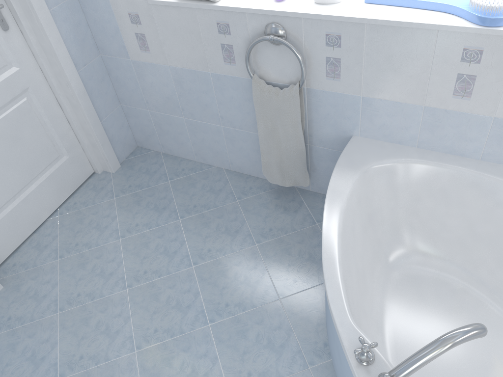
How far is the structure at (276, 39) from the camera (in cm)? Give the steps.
Edges: (268, 23), (299, 89)
True size ≈ 31.6 cm
Apparent size = √((299 - 268)² + (89 - 23)²) = 73 px
Focal length ≈ 440 px
Depth = focal length × true size / apparent size = 440 × 31.6 / 73 = 190.5 cm
